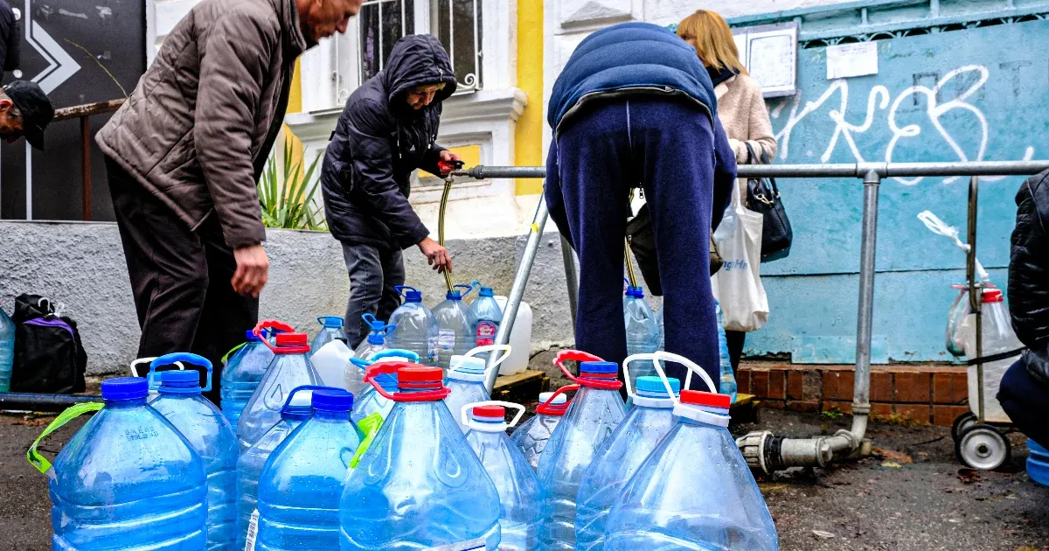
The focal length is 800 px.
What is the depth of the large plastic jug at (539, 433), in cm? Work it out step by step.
Edge pixels: (574, 387), (532, 467)
Real size ≈ 21.7 cm
Size in pixels = √((574 − 532)² + (467 − 387)²) = 90 px
Distance = focal length × real size ÷ size in pixels = 800 × 21.7 ÷ 90 = 192.9 cm
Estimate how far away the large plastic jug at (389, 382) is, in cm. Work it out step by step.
Edge pixels: (383, 349), (383, 419)
Real size ≈ 17.1 cm
Size in pixels = 419 − 349 = 70 px
Distance = focal length × real size ÷ size in pixels = 800 × 17.1 ÷ 70 = 195.4 cm
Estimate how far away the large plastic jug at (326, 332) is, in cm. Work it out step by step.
Edge pixels: (318, 316), (318, 350)
Real size ≈ 16.0 cm
Size in pixels = 350 − 316 = 34 px
Distance = focal length × real size ÷ size in pixels = 800 × 16.0 ÷ 34 = 376.5 cm
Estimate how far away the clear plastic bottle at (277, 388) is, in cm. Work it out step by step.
Edge pixels: (305, 333), (242, 451)
Real size ≈ 36.7 cm
Size in pixels = √((305 − 242)² + (451 − 333)²) = 134 px
Distance = focal length × real size ÷ size in pixels = 800 × 36.7 ÷ 134 = 219.1 cm
